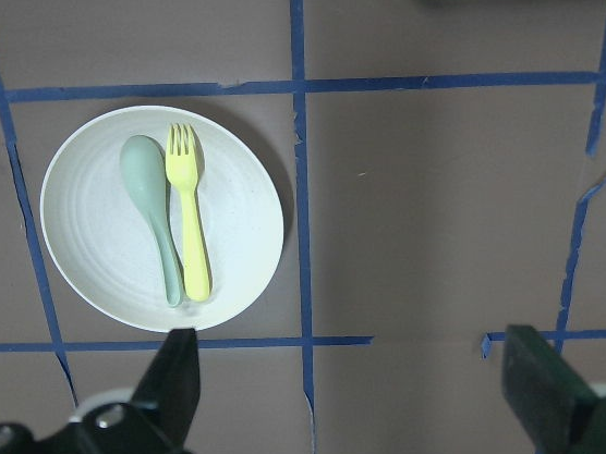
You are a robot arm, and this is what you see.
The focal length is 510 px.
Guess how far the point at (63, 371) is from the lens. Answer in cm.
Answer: 50.3cm.
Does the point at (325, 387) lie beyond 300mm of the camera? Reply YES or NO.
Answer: YES
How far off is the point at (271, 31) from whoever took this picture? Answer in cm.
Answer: Its depth is about 38.3cm.
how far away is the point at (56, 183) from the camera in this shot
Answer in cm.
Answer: Somewhere near 40.9cm.
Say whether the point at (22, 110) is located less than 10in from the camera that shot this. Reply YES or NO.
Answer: NO
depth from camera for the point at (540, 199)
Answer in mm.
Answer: The depth is 427mm.
